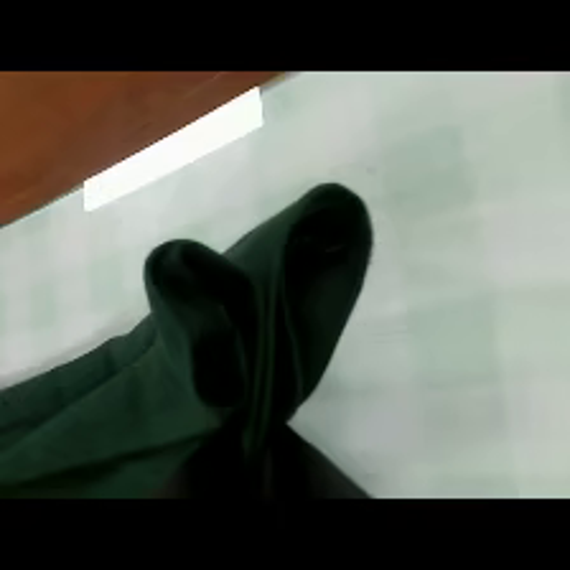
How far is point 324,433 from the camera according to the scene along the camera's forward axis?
0.30 m

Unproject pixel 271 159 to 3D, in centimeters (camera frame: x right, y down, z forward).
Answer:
(1.3, -8.8, 32.4)

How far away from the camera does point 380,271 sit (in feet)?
0.93

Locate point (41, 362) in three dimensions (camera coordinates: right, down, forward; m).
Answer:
(-0.160, 0.035, 0.455)

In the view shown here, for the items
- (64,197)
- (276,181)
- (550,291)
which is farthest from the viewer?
(64,197)

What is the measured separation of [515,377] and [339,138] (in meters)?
0.14

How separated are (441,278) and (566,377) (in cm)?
6.5

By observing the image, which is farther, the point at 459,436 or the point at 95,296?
the point at 95,296

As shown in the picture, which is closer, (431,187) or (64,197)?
(431,187)

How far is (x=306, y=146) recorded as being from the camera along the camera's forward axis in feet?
1.02

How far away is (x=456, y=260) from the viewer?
10.19 inches

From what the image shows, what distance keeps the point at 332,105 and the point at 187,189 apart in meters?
0.11

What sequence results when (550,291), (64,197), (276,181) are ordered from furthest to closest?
(64,197) → (276,181) → (550,291)

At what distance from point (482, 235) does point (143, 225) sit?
22.2 cm

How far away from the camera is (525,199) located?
24.2 cm

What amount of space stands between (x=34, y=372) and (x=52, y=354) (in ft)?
0.09

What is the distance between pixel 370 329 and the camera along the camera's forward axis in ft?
0.93

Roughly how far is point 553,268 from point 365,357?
9.1 centimetres

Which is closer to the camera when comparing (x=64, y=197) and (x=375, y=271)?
(x=375, y=271)

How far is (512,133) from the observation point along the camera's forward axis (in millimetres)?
246

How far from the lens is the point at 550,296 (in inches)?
9.26

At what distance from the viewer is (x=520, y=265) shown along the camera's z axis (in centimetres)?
24.2

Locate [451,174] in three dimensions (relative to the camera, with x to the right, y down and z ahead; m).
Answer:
(0.091, -0.064, 0.261)
